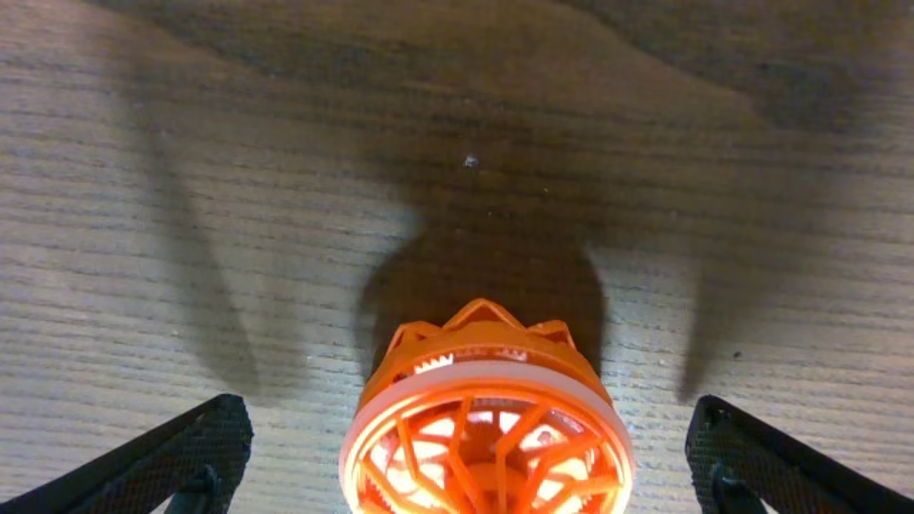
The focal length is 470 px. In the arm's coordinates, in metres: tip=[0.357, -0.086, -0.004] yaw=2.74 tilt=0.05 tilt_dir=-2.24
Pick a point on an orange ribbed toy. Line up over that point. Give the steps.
Orange ribbed toy: at (487, 434)
Going straight down, the gripper lands at: (456, 421)
Error right in the picture ≈ 0.005 m
Error up in the picture ≈ 0.012 m, ignoring height (the point only appears below the landing spot because of the viewpoint)
Picture right, in the arm's axes = (cos(yaw), sin(yaw)) = (cos(2.74), sin(2.74)) = (-0.920, 0.391)
Picture up, in the arm's axes = (-sin(yaw), cos(yaw)) = (-0.391, -0.920)
Move = error right × picture right + error up × picture up = 0.005 × (-0.920, 0.391) + 0.012 × (-0.391, -0.920) = (-0.009, -0.009) m
Target = tip + move = (0.357, -0.086) + (-0.009, -0.009) = (0.348, -0.095) m
Distance to move = √((-0.009)² + (-0.009)²) = 0.013 m
Lined up before the move (within 0.02 m)? 0.013 < 0.02, so yes
